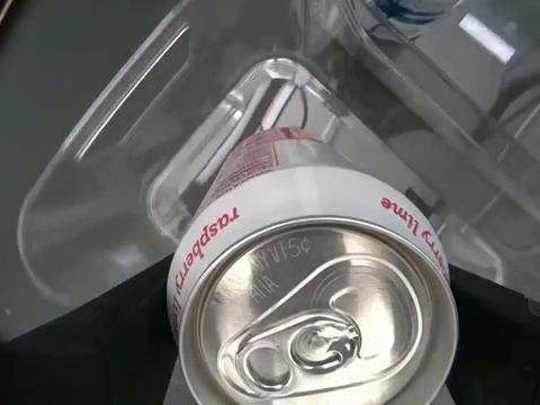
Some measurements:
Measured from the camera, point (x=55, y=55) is 24.6 cm away.
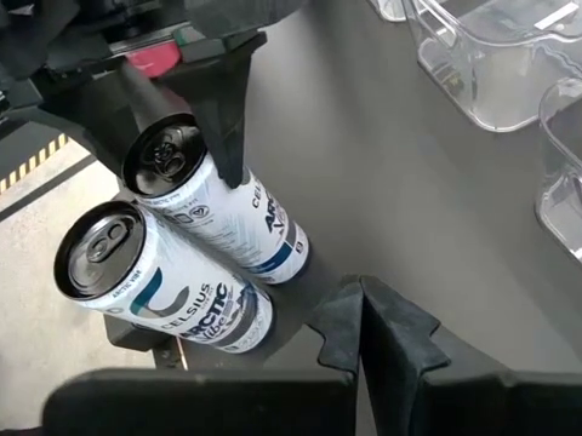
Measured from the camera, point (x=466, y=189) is 30.5 cm away.
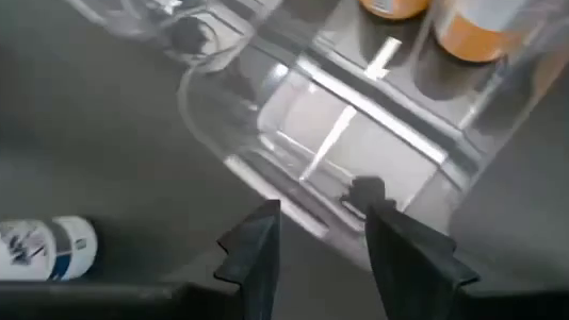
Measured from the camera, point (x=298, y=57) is 29.8 cm away.
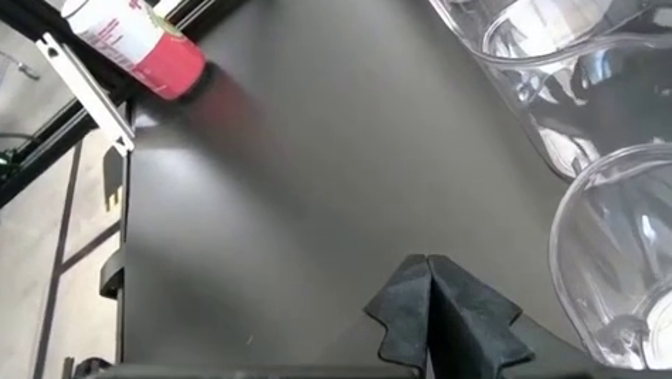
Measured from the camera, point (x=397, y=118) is 30.9 cm away.
